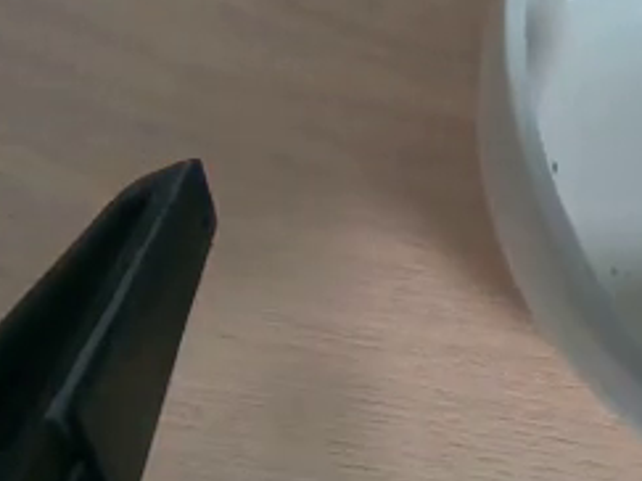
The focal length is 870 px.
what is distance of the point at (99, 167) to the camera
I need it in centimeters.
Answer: 14.7 cm.
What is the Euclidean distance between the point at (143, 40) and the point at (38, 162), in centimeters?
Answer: 2.7 cm.
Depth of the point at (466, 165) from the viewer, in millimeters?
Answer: 160 mm.
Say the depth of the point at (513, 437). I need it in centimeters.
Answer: 15.3 cm.
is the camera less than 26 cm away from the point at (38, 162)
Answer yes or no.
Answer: Yes.
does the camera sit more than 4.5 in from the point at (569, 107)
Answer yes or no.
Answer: Yes.
